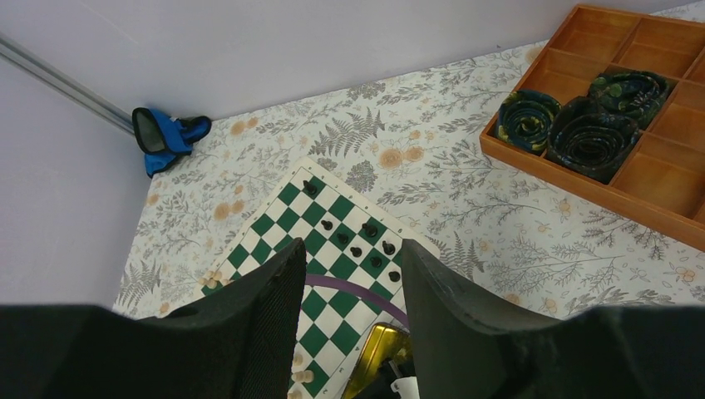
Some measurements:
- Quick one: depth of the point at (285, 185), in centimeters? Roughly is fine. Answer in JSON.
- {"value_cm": 68}
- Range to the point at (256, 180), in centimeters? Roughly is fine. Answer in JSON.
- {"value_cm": 72}
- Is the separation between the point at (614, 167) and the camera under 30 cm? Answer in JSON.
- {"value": false}
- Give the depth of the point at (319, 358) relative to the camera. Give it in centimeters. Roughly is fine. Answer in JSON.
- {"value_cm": 53}
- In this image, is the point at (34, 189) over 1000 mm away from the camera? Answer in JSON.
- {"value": false}
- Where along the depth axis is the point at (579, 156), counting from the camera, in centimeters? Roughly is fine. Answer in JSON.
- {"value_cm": 46}
